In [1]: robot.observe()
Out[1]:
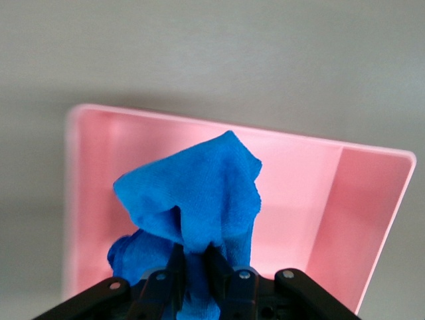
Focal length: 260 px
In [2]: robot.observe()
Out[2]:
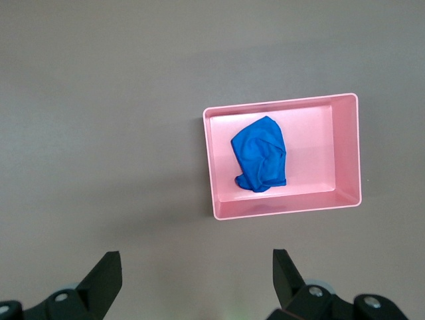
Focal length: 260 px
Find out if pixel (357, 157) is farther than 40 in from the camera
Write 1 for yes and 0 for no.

0

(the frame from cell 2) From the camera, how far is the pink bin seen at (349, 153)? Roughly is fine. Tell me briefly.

Looks like 22 in.

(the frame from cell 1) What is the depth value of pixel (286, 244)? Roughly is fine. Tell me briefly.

15 in from the camera.

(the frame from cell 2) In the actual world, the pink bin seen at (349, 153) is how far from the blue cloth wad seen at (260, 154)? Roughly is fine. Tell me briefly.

Looks like 8 in.

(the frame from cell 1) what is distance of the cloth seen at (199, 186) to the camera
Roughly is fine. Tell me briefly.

The depth is 6 in.

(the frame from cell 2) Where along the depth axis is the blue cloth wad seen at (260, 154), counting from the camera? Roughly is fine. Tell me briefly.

24 in.

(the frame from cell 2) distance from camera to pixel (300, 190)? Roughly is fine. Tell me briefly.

I'd estimate 25 in.

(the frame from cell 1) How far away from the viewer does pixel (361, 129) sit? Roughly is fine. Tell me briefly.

Its depth is about 13 in.

